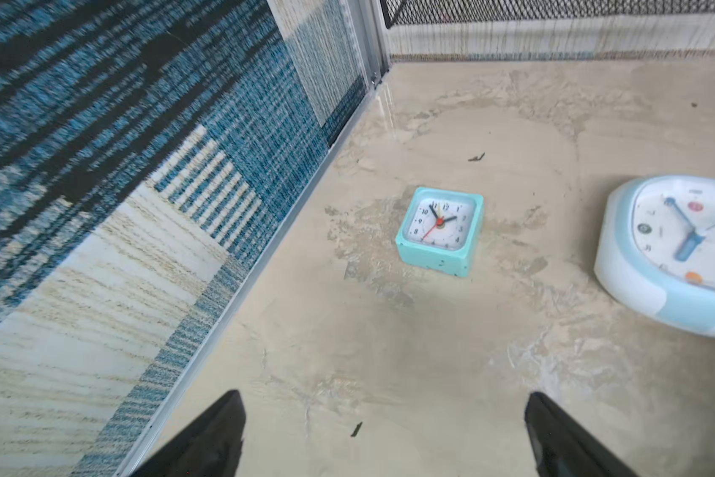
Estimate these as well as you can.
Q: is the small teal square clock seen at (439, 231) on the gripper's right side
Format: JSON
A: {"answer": true}
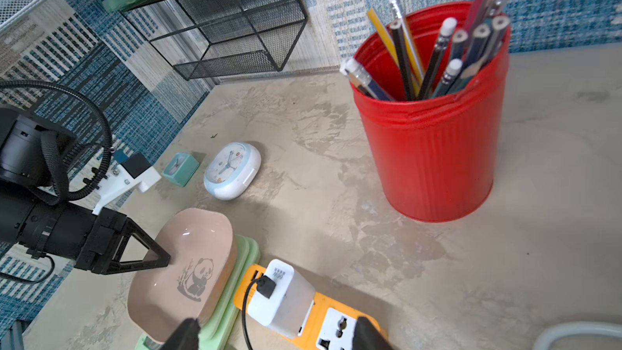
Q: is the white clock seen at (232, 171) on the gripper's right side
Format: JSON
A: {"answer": false}
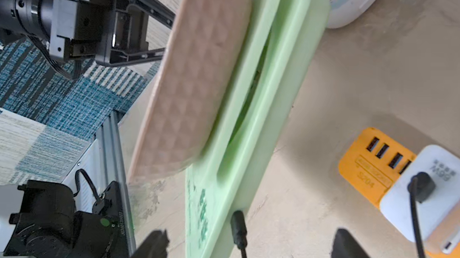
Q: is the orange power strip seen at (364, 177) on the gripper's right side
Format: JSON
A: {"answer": true}
